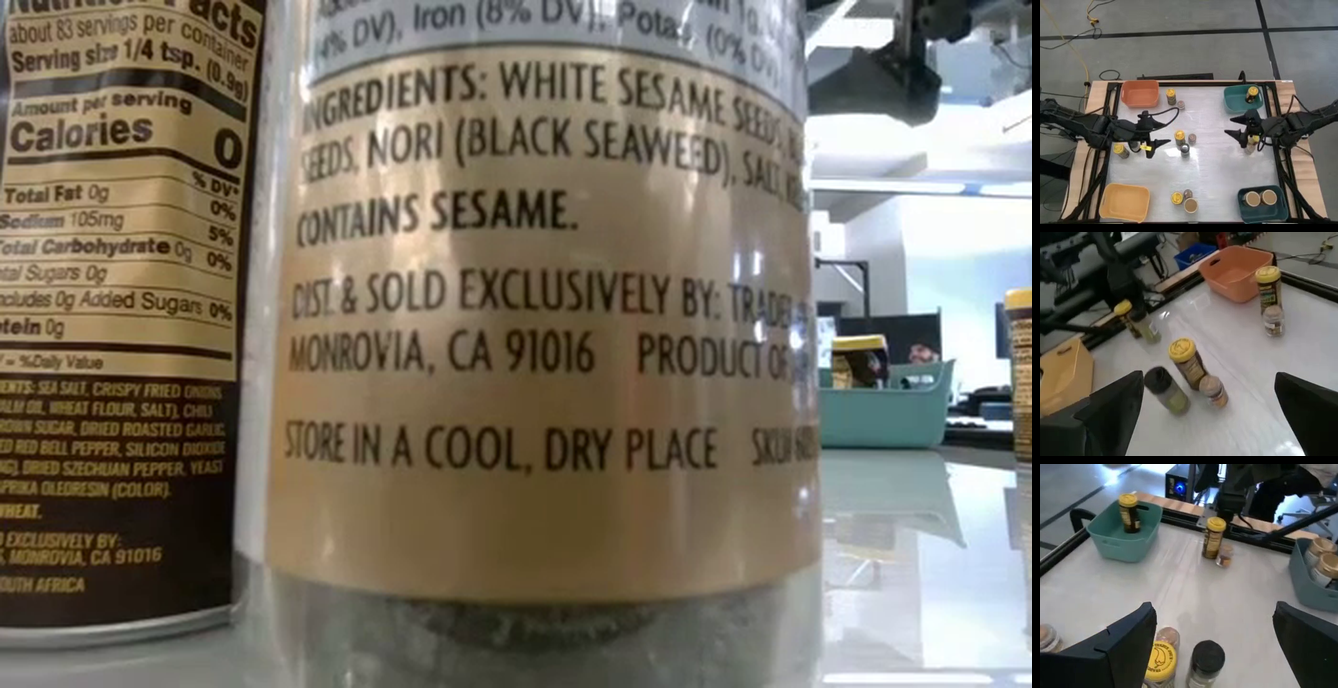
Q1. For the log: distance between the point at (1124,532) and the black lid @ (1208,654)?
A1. approximately 480 millimeters

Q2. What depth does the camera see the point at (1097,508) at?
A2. approximately 2342 millimeters

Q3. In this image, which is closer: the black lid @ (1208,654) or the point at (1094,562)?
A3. the black lid @ (1208,654)

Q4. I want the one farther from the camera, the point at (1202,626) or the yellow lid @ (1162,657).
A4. the point at (1202,626)

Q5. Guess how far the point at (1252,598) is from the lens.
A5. approximately 489 millimeters

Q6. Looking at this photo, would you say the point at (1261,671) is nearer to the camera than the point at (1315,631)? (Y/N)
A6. N

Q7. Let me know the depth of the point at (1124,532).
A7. approximately 620 millimeters

